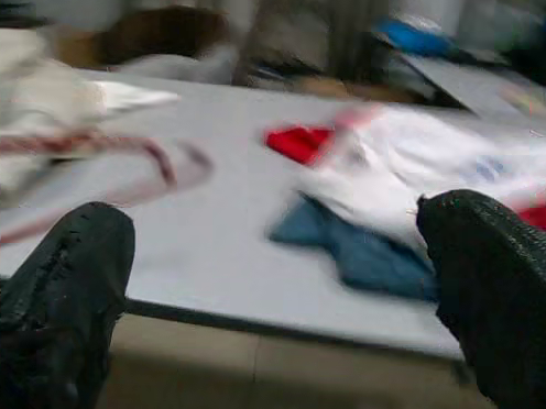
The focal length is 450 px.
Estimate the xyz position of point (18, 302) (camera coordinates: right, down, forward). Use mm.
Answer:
(-36, 14, 61)

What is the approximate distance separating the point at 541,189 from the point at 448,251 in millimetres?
399

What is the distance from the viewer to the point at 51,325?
6.2cm

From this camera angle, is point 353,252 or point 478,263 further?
point 353,252

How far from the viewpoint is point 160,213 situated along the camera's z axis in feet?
1.429

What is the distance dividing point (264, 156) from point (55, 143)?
0.848ft

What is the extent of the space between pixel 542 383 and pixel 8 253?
0.382 m

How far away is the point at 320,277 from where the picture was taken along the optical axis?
38.4 centimetres

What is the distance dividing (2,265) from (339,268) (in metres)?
0.271

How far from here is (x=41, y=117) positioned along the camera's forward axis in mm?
445

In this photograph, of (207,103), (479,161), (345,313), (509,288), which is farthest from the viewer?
(207,103)

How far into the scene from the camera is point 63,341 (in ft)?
0.209

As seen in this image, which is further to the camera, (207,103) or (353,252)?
(207,103)

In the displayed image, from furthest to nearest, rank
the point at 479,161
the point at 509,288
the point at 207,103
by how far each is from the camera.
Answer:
1. the point at 207,103
2. the point at 479,161
3. the point at 509,288

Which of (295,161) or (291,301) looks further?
(295,161)

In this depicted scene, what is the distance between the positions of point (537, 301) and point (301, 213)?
1.241 feet

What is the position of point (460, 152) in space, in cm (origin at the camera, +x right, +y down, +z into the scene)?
(21.2, -6.0, 51.4)

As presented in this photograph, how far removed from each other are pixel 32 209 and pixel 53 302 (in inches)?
15.76

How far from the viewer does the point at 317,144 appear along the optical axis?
60.0cm

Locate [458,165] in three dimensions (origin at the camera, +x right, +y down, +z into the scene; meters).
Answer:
(0.197, -0.042, 0.484)

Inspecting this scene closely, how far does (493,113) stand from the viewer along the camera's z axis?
3.136ft

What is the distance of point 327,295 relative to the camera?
1.203 feet

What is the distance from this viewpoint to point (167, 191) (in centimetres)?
47.5
